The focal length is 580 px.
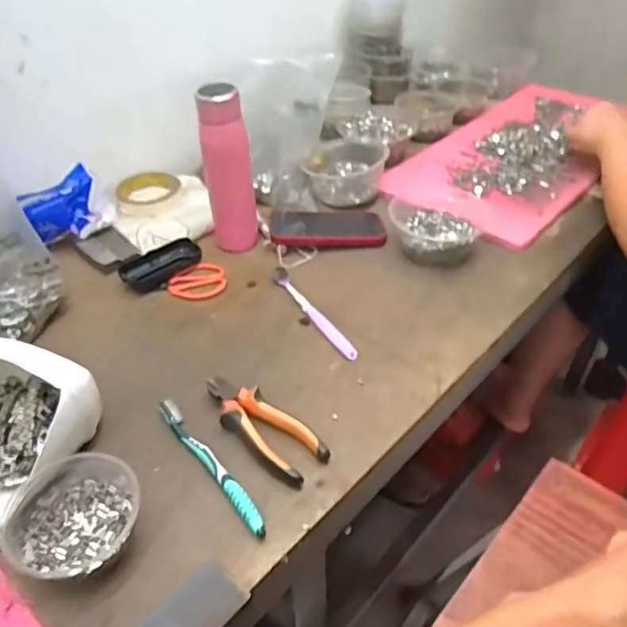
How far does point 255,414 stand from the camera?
1.878 ft

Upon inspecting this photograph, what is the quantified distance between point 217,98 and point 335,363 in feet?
1.123

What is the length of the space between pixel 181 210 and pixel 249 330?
254 mm

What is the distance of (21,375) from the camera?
0.610 meters

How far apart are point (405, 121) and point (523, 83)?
0.398 m

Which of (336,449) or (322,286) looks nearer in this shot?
(336,449)

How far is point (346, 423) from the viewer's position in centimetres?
58.5

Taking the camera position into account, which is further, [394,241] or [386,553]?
[386,553]

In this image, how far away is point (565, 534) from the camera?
1.741 ft

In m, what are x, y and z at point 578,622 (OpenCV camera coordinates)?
(0.153, 0.178, 0.334)

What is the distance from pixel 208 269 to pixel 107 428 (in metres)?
0.260

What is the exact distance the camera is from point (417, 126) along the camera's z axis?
998 mm

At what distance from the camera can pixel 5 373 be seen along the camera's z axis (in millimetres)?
593

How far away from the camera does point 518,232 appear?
807 mm

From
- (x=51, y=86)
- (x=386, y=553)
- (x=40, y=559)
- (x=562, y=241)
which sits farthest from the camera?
(x=386, y=553)

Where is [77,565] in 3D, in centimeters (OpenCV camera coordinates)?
(-18.3, 19.5, 44.8)

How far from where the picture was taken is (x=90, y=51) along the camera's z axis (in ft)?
2.504

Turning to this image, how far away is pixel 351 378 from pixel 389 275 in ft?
0.622

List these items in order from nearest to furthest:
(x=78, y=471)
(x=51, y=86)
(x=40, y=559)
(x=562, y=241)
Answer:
1. (x=40, y=559)
2. (x=78, y=471)
3. (x=51, y=86)
4. (x=562, y=241)

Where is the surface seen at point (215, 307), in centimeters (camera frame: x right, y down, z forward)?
(-12.2, -0.7, 72.0)

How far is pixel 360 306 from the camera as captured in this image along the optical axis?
71.8cm

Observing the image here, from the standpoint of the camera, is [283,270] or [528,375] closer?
[283,270]

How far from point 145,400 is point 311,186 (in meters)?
0.447
